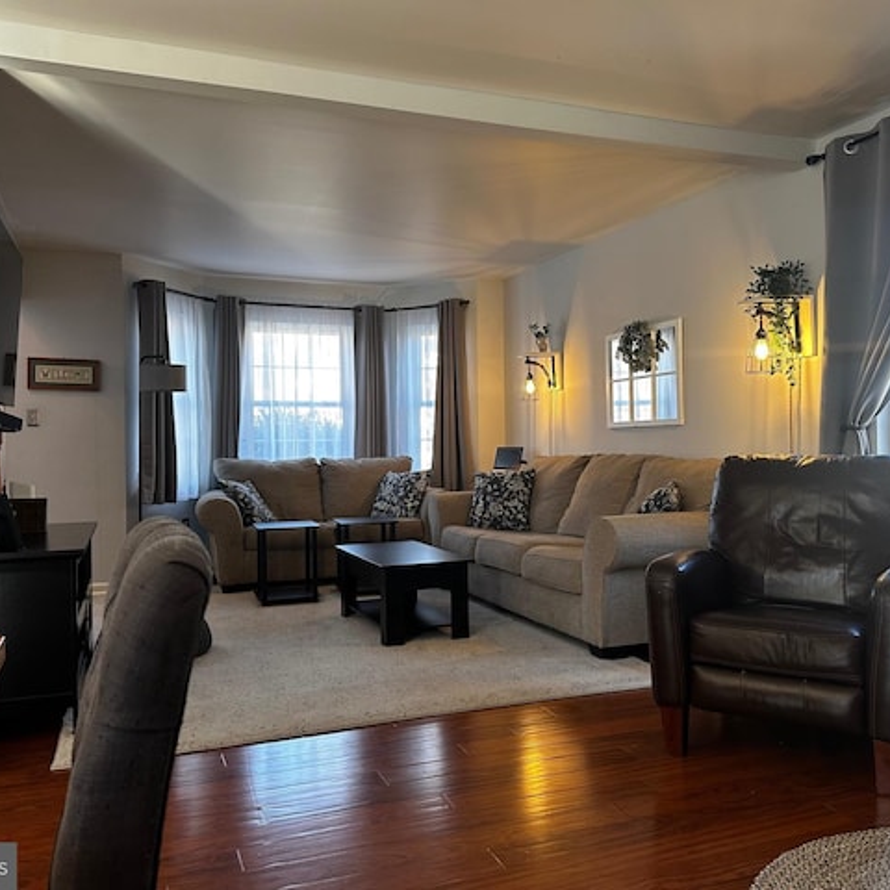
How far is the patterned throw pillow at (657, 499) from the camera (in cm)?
426.2
